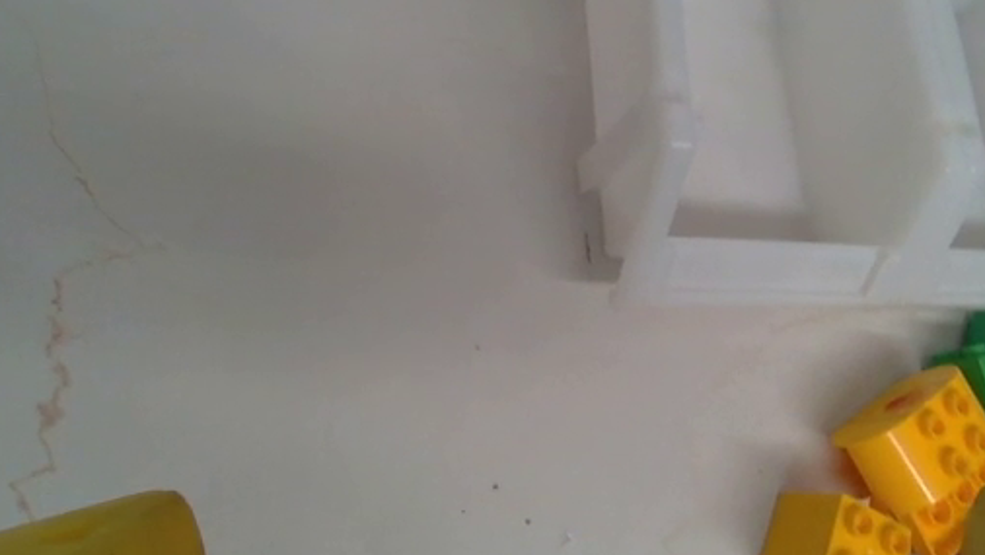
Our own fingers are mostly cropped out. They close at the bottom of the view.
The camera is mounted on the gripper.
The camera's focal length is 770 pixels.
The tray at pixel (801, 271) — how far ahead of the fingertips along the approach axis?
183 millimeters.
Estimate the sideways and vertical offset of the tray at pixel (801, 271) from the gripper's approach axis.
Right by 84 millimeters, down by 60 millimeters.
